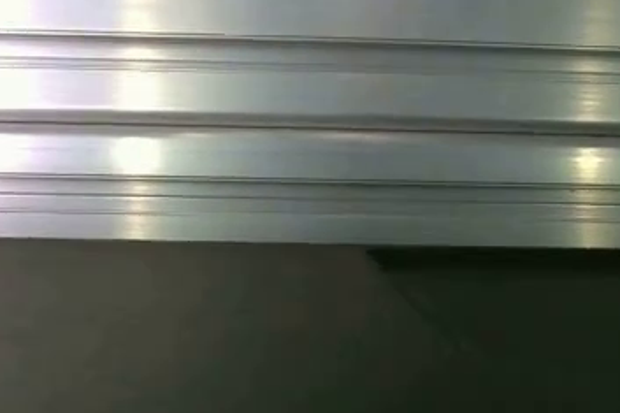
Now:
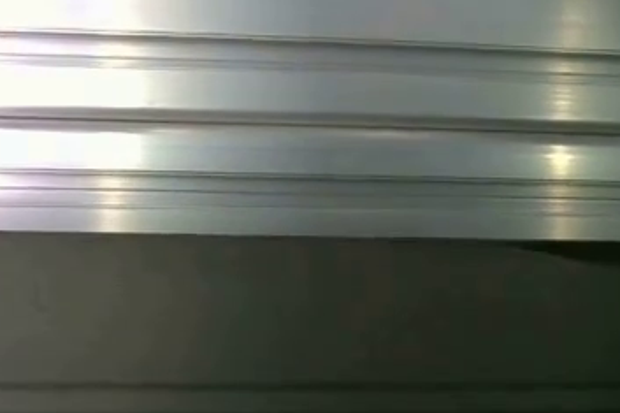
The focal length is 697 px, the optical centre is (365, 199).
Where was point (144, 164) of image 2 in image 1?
[36, 168]
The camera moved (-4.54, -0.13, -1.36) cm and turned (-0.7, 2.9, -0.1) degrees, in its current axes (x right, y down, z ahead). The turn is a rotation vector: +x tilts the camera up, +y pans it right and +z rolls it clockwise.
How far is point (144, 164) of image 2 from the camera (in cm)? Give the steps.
In image 1: (36, 168)
Lens distortion: small
With the camera's turn undone = (36, 168) rotated by (0.7, -2.9, 0.1) degrees = (-8, 158)
Shift in x = -8 - 144 = -152 px
Pixels from centre = -8 - 365 = -373 px
Depth = (focal length · move right - pixels from centre · move ahead) / shift = (697 · (-4.54) - (-373) · (-1.36)) / (-152) = (-3164.38 - 507.28) / (-152) = -3671.66 / (-152) = 24.2 cm
